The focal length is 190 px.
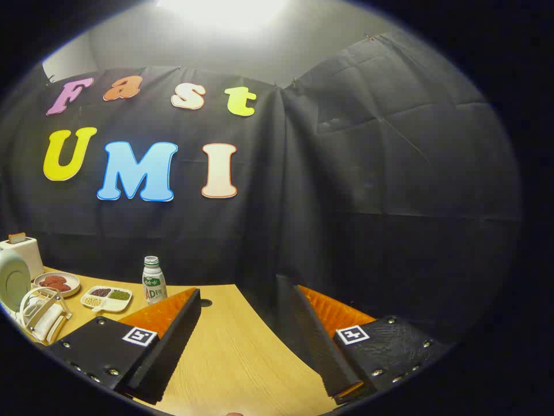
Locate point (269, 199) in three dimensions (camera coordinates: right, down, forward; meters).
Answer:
(-0.035, -0.048, 0.947)

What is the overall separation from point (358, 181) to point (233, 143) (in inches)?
24.74

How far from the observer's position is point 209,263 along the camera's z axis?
773 mm

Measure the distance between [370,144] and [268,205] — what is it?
58.0cm

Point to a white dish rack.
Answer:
(42, 314)

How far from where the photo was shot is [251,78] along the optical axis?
1.00 m

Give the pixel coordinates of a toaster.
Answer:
[33,256]

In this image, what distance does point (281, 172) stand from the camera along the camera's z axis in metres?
0.98

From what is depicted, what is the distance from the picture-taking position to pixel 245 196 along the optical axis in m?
0.90

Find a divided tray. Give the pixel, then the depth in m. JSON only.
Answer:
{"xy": [107, 297], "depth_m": 0.302}

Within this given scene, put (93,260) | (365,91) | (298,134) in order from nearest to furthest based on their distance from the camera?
(93,260)
(365,91)
(298,134)

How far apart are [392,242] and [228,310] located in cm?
58.5

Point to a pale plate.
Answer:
(11,278)

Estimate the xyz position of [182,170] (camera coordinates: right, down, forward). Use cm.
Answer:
(-41.7, -19.7, 75.3)

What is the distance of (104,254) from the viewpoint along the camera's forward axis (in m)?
0.52

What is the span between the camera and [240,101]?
0.95 m

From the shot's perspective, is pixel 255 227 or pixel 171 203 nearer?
pixel 171 203

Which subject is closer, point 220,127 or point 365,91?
point 365,91

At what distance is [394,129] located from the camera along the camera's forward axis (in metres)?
0.57

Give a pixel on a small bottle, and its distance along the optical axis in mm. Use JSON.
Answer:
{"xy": [154, 281], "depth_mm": 348}

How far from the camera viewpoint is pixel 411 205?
53.6 cm

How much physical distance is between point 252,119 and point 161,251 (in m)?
0.92
